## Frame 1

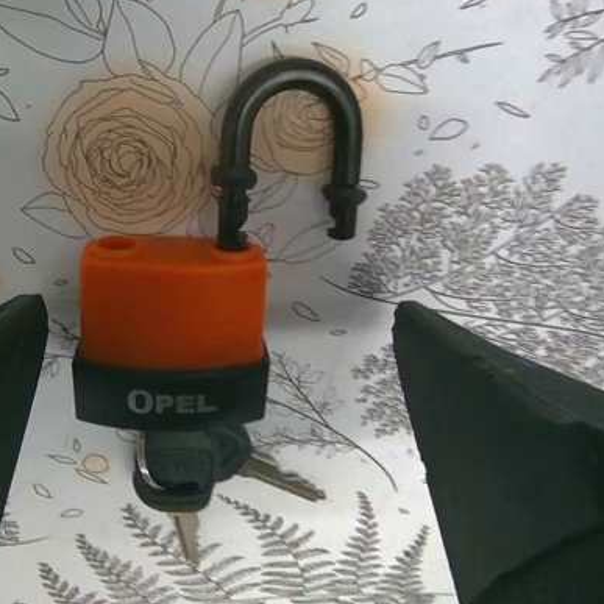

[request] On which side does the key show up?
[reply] left
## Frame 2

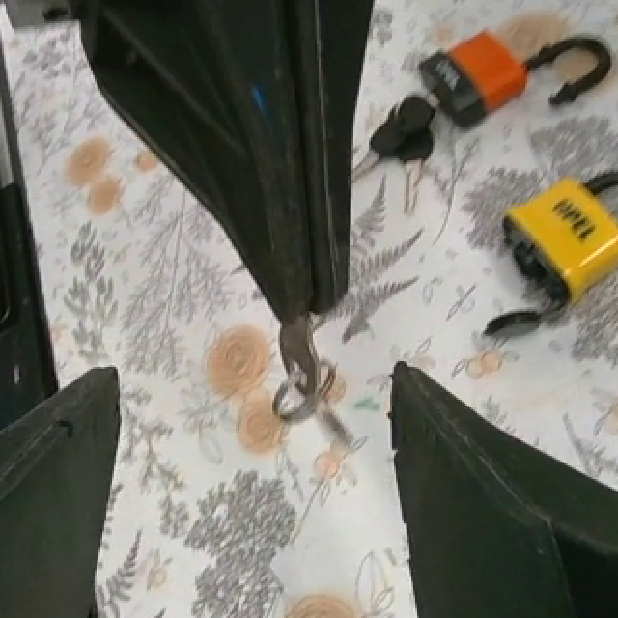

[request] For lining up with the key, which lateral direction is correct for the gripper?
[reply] right
